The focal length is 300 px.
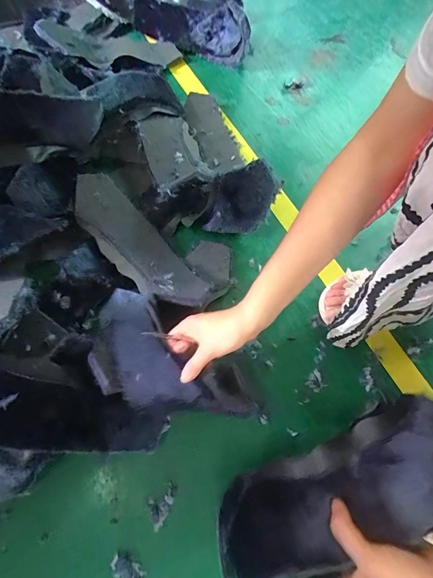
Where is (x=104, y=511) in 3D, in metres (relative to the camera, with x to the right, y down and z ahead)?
(-0.151, 0.301, 0.410)

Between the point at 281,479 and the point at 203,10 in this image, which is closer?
the point at 281,479

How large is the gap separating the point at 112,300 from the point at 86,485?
25.5cm

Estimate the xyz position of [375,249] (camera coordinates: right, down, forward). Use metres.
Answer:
(0.306, -0.076, 0.583)

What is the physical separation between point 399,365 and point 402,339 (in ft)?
0.153

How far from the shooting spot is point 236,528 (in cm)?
30.3

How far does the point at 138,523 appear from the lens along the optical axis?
1.337 ft

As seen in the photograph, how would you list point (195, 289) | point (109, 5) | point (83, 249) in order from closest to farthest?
point (195, 289) < point (83, 249) < point (109, 5)

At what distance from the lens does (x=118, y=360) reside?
41.3 cm

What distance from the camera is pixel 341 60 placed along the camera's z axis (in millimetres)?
803

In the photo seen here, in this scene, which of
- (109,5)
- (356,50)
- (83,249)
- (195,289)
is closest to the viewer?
(195,289)

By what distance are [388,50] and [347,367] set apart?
2.866ft

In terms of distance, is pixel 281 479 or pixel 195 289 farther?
pixel 195 289

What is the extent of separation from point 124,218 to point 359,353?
459mm

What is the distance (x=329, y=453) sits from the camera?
0.335m

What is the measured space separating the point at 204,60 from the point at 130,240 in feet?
1.741

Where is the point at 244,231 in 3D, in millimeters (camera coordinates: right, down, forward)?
(48, -100, 528)

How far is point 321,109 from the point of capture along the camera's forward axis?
719 millimetres

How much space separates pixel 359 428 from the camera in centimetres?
34.0

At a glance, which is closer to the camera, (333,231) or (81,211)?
(333,231)

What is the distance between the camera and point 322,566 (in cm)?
27.2

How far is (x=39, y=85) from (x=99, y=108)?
0.211 metres

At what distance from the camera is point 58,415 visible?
1.191ft
